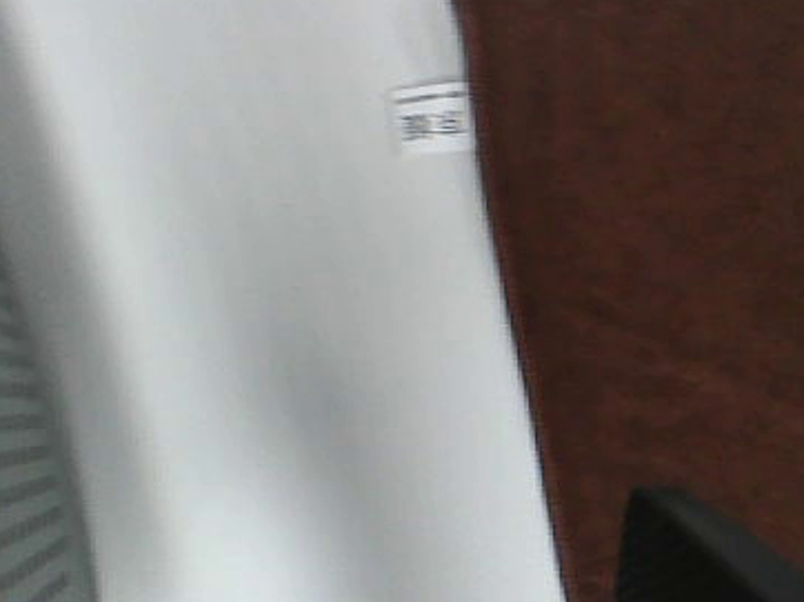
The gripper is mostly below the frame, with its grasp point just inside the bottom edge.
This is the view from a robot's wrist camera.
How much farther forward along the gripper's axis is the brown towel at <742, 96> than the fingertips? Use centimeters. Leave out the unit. 31.4
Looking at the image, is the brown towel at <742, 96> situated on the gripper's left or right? right
